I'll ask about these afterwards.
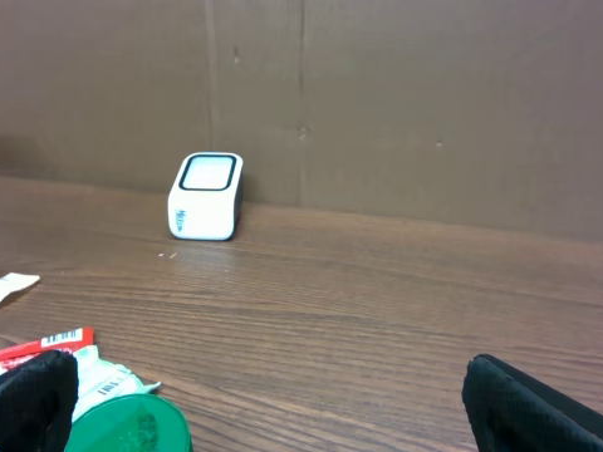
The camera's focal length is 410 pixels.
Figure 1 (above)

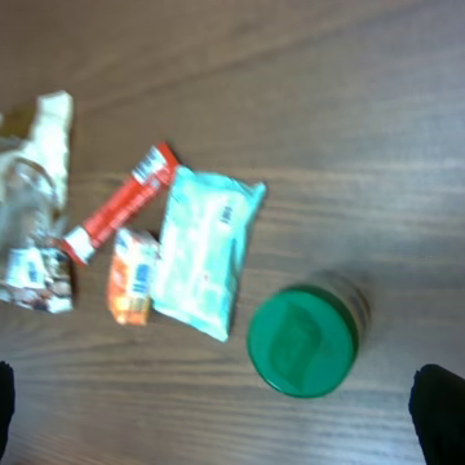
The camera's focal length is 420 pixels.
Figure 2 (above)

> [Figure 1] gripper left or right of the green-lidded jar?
Right.
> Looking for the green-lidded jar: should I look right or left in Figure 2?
Right.
